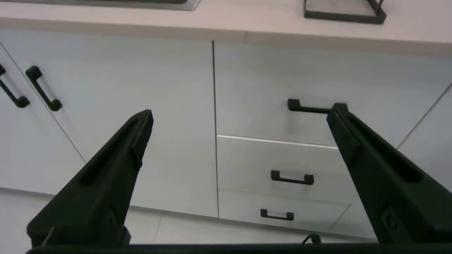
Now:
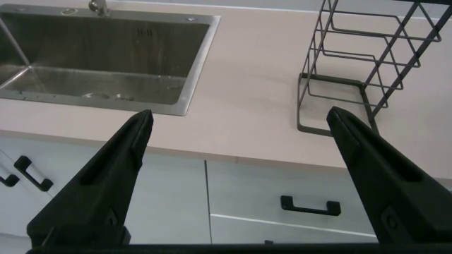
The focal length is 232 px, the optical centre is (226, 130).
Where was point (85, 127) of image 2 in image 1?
[96, 21]
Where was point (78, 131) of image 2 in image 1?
[88, 23]
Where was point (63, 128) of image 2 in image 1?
[74, 21]
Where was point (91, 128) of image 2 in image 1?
[101, 21]
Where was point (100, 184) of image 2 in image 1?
on the gripper
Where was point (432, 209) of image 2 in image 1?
on the gripper
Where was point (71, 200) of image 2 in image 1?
on the gripper
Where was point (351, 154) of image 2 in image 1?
on the gripper
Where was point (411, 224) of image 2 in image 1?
on the gripper
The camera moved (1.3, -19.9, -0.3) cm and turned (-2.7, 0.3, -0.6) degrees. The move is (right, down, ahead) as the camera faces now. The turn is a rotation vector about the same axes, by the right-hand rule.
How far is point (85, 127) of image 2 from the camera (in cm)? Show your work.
In image 1: (96, 21)
Lens distortion: small
With the camera's turn undone = (96, 21) rotated by (2.7, -0.3, 0.6) degrees = (92, 6)
Parallax in y = 6 - 127 = -121 px
Pixels from centre = 6 - 130 = -124 px
Depth = (focal length * move down - pixels from centre * move ahead) / parallax = (232 * (-19.9) - (-124) * (-0.3)) / (-121) = (-4616.8 - 37.2) / (-121) = -4654 / (-121) = 38.5 cm
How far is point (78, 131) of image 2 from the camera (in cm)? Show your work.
In image 1: (88, 23)
Lens distortion: small
With the camera's turn undone = (88, 23) rotated by (2.7, -0.3, 0.6) degrees = (84, 8)
Parallax in y = 8 - 131 = -123 px
Pixels from centre = 8 - 130 = -122 px
Depth = (focal length * move down - pixels from centre * move ahead) / parallax = (232 * (-19.9) - (-122) * (-0.3)) / (-123) = (-4616.8 - 36.6) / (-123) = -4653.4 / (-123) = 37.8 cm
